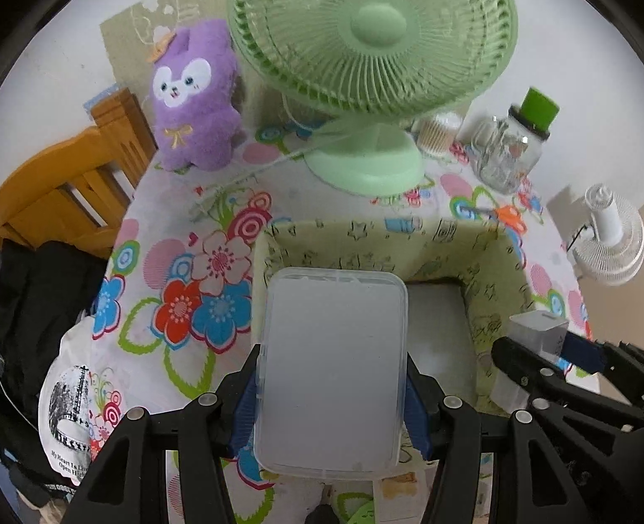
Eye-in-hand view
Question: What's the camera depth reading for the translucent plastic box @ x=332, y=368 in inches?
Answer: 3.4in

Question: What's the camera depth reading for the purple plush toy @ x=192, y=96 in inches?
Answer: 9.4in

Question: What's the camera depth reading for the spot at pixel x=399, y=184 in inches?
Answer: 12.3in

